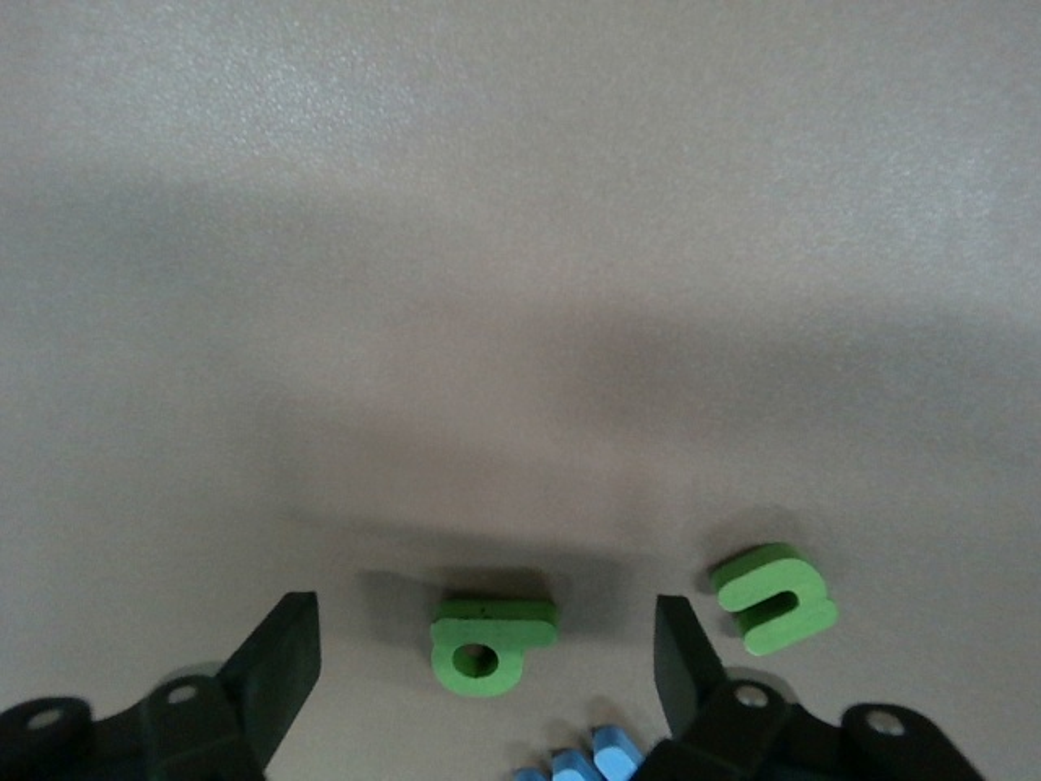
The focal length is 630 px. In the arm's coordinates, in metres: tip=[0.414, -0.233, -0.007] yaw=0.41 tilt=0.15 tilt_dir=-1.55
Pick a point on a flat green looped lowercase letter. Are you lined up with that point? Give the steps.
Flat green looped lowercase letter: pixel (487, 641)
Going straight down, the gripper lands at: (486, 635)
Gap right in the image ≈ 0.000 m
Gap up in the image ≈ 0.001 m
Image right, in the arm's axes = (cos(yaw), sin(yaw)) = (cos(0.41), sin(0.41)) = (0.917, 0.399)
Image up, in the arm's axes = (-sin(yaw), cos(yaw)) = (-0.399, 0.917)
Move = gap right × image right + gap up × image up = 0.000 × (0.917, 0.399) + 0.001 × (-0.399, 0.917) = (0.000, 0.001) m
Goal = tip + move = (0.414, -0.233) + (0.000, 0.001) = (0.414, -0.232) m
Length of the move = √(0.000² + 0.001²) = 0.001 m
Lined up (within 0.02 m)? 0.001 < 0.02, so yes
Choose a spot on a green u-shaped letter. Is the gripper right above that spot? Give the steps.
Green u-shaped letter: pixel (775, 597)
Going straight down, the gripper lands at: (486, 635)
Gap right in the image ≈ 0.074 m
Gap up in the image ≈ 0.012 m
Image right, in the arm's axes = (cos(yaw), sin(yaw)) = (cos(0.41), sin(0.41)) = (0.917, 0.399)
Image up, in the arm's axes = (-sin(yaw), cos(yaw)) = (-0.399, 0.917)
Move = gap right × image right + gap up × image up = 0.074 × (0.917, 0.399) + 0.012 × (-0.399, 0.917) = (0.063, 0.041) m
Goal = tip + move = (0.414, -0.233) + (0.063, 0.041) = (0.477, -0.192) m
Length of the move = √(0.063² + 0.041²) = 0.075 m
Lined up (within 0.02 m)? 0.075 ≥ 0.02, so no
